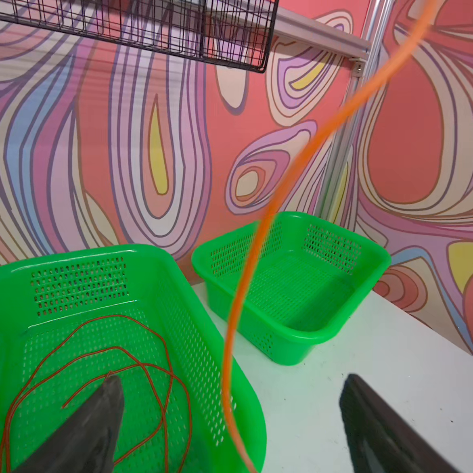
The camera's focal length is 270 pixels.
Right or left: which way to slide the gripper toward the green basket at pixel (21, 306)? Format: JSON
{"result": "left"}
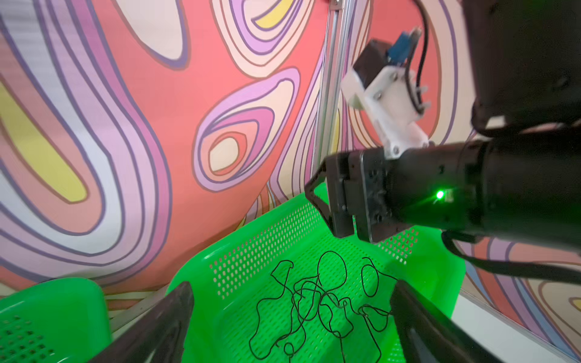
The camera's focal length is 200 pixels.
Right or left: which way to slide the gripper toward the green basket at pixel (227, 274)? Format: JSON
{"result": "left"}
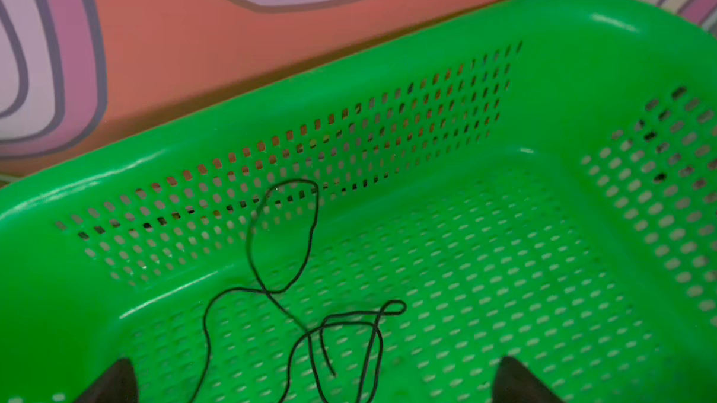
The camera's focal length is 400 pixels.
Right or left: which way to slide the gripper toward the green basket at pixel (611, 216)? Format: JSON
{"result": "right"}
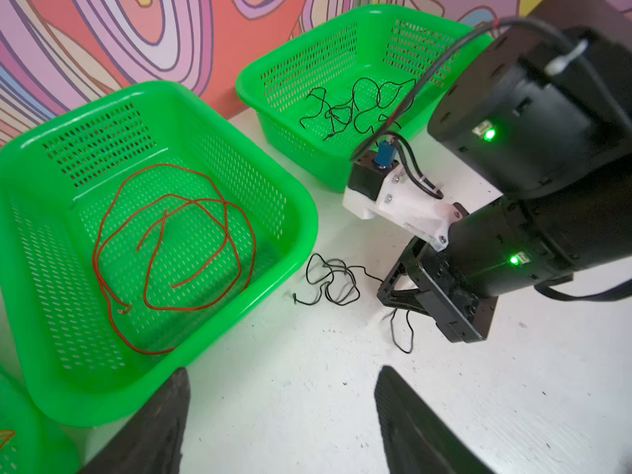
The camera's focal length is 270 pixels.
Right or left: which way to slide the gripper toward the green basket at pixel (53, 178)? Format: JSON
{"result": "left"}
